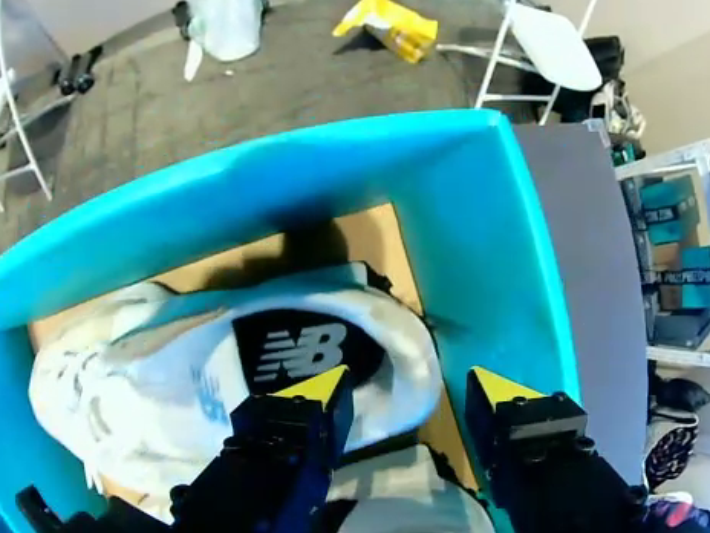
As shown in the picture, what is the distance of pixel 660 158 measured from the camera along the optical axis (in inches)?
27.87

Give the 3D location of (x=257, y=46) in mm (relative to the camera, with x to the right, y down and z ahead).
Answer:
(-409, -814, 983)

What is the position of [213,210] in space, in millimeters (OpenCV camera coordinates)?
(-57, -21, 119)

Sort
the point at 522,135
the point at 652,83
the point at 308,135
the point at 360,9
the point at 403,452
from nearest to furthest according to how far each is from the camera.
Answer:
1. the point at 308,135
2. the point at 403,452
3. the point at 522,135
4. the point at 360,9
5. the point at 652,83

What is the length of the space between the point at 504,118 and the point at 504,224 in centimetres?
4.3

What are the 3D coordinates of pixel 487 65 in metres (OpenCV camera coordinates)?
(0.567, -0.920, 1.167)

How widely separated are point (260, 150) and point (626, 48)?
7.391 feet

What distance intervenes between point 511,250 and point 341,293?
7.2cm

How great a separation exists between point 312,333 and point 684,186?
1.417m

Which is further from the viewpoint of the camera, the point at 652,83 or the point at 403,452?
the point at 652,83

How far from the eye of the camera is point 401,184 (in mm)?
184

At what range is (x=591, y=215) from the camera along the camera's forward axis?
0.953ft

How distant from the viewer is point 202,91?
0.942m

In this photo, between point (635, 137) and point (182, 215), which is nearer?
point (182, 215)

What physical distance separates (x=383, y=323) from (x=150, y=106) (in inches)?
49.37

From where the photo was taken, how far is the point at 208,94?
0.947m

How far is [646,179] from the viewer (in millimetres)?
838

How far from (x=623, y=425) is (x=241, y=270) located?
1.655ft

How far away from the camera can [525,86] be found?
46.27 inches

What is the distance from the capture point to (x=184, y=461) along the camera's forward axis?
0.479 feet

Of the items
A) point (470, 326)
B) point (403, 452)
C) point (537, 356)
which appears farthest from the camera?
point (403, 452)

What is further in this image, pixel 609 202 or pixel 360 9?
pixel 360 9

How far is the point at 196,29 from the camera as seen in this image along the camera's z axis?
852 mm
